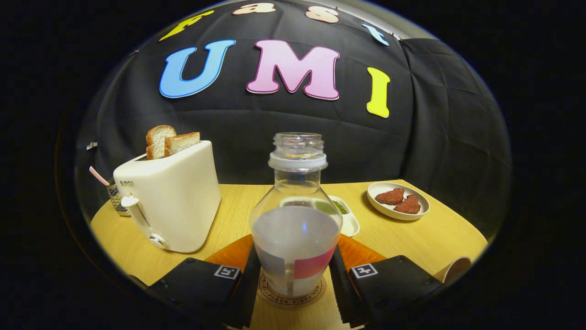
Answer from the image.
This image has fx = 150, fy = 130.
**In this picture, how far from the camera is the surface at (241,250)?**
9.7 centimetres or so.

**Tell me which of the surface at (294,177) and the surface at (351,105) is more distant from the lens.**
The surface at (351,105) is more distant.

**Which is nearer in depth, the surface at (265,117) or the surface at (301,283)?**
The surface at (301,283), it seems.

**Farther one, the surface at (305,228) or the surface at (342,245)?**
It would be the surface at (342,245).

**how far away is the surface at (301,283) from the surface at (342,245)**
I get 5.2 centimetres.

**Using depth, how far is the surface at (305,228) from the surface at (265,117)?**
Estimated: 46.9 centimetres.

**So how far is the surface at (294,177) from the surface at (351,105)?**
Straight line: 60.8 centimetres.

